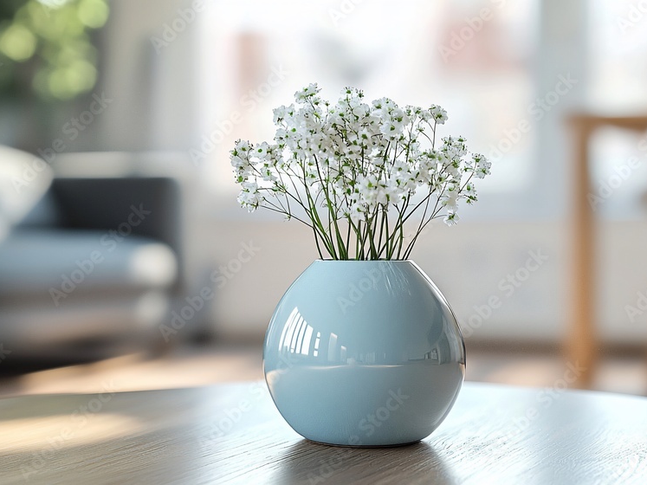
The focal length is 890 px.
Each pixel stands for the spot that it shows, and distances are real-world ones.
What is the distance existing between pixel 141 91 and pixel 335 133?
268cm

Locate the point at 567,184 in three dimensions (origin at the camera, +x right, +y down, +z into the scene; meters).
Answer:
(0.75, -0.18, 2.77)

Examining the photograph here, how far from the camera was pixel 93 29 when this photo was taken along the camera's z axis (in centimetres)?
335

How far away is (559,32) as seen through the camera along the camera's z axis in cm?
277

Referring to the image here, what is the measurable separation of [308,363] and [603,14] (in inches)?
89.7

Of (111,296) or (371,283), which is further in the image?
(111,296)

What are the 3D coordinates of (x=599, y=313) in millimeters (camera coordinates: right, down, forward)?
(816, 211, 2670)

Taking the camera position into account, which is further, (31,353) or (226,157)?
(226,157)

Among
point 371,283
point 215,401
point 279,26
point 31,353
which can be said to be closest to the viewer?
point 371,283

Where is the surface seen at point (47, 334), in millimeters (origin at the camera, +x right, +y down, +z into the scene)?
(-806, 269, 2574)

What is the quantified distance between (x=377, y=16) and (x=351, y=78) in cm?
22

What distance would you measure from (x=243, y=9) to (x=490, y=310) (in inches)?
54.6

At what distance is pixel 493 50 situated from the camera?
2.89 metres

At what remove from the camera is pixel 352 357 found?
0.76 m

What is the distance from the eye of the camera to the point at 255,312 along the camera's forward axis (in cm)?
316

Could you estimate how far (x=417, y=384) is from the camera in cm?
76

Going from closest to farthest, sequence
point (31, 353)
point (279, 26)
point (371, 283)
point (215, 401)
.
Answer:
point (371, 283)
point (215, 401)
point (31, 353)
point (279, 26)

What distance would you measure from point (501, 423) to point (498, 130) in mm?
2112

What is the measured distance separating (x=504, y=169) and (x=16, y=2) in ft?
6.19

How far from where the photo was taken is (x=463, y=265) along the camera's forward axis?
9.47 feet

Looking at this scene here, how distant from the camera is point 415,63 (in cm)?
300

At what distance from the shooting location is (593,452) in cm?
75
